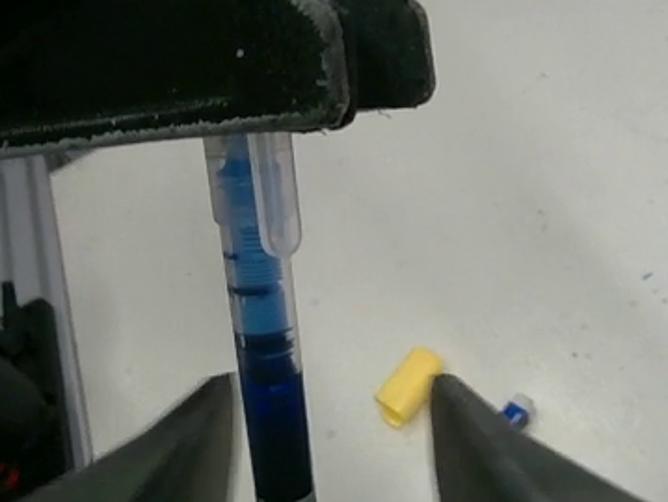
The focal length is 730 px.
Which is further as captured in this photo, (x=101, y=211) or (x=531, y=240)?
(x=101, y=211)

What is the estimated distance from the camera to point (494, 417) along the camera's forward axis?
4.50 inches

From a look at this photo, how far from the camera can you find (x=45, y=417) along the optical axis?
46.7 cm

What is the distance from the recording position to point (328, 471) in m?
0.406

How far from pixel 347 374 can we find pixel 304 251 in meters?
0.103

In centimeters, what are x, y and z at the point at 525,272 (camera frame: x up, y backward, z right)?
(-1.3, -43.9, 11.5)

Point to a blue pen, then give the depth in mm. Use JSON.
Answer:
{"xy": [280, 445], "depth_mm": 103}

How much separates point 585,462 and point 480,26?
356mm

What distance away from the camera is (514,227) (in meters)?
0.461

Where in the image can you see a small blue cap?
[516, 409]

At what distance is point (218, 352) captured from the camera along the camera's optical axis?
1.569 ft

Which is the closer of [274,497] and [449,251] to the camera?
[274,497]

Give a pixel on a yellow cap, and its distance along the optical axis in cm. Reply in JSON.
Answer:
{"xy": [408, 387], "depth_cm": 40.1}

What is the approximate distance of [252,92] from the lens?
8.5cm

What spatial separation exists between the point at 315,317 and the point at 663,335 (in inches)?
8.08

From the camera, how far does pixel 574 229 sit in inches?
17.56

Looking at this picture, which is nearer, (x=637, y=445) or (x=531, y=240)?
(x=637, y=445)

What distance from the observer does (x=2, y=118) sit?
0.105 metres

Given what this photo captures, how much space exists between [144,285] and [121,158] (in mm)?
149

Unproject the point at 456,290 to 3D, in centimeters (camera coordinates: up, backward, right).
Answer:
(-2.5, -44.7, 7.5)
